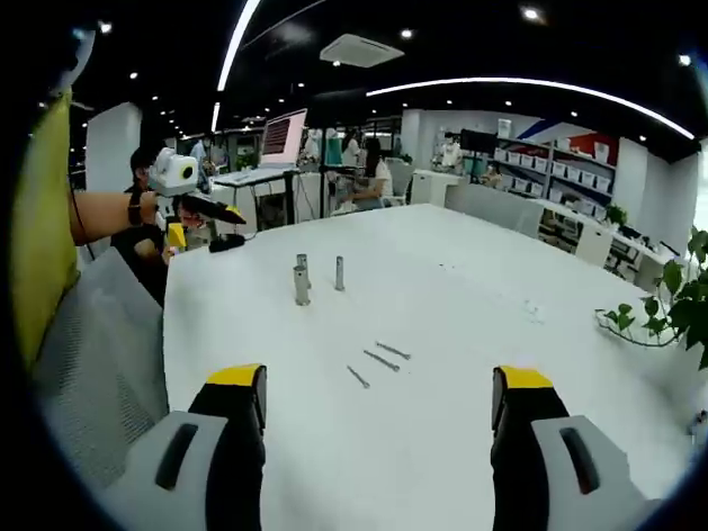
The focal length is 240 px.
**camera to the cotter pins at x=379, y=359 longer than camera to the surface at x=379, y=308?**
No.

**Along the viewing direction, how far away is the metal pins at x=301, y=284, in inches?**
16.0 in.

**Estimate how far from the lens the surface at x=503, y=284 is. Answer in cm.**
49.1 cm.

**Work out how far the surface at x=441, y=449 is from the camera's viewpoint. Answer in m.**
0.180 m.

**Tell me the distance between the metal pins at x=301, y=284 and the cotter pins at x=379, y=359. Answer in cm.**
18.7 cm.

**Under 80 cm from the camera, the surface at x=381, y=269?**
Yes.

